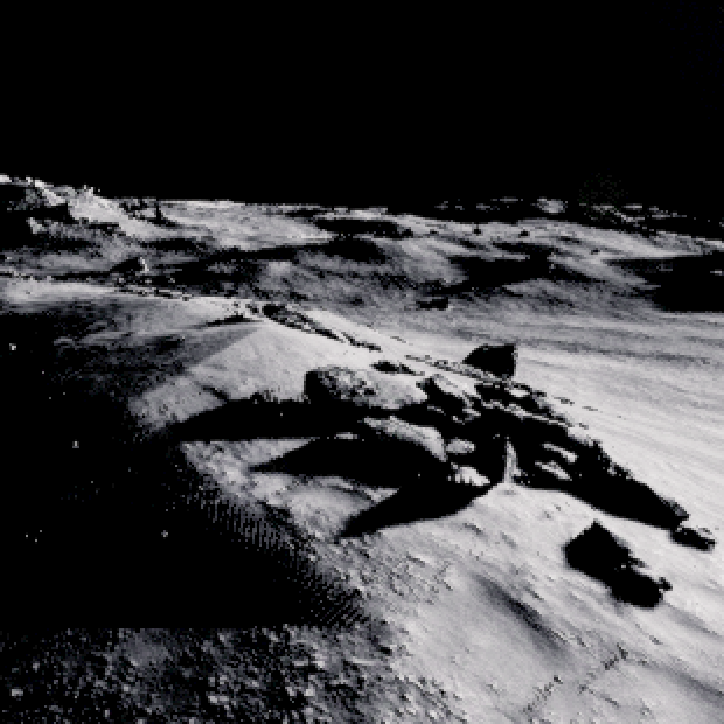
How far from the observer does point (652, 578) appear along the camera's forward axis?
294 inches

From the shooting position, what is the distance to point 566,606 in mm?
6870

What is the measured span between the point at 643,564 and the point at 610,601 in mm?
807

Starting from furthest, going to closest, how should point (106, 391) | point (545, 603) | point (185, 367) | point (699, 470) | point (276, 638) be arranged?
point (699, 470)
point (185, 367)
point (106, 391)
point (545, 603)
point (276, 638)

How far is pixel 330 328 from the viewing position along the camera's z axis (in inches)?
838

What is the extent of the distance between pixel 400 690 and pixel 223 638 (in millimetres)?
1521

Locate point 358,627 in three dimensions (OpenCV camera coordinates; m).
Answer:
(0.01, 2.08, 6.04)

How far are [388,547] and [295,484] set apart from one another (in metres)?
1.54

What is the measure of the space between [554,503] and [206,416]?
4600 mm

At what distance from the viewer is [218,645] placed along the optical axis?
5.98 meters

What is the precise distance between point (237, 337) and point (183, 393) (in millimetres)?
4169

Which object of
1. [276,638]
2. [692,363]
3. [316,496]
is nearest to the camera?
[276,638]

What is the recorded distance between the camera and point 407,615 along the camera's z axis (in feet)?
20.2

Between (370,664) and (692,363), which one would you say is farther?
(692,363)

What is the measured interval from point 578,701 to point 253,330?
11169mm

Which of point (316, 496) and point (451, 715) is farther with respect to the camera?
point (316, 496)

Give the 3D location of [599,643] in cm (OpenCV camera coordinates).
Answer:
(207, 244, 638)

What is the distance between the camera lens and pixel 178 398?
34.8ft

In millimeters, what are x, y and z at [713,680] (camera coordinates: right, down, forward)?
(3015, 2733, 6218)

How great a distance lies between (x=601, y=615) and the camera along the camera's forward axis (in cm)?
685

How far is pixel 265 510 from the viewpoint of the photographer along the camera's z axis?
766cm

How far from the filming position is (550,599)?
6927 millimetres

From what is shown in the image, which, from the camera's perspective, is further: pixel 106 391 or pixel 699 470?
pixel 699 470
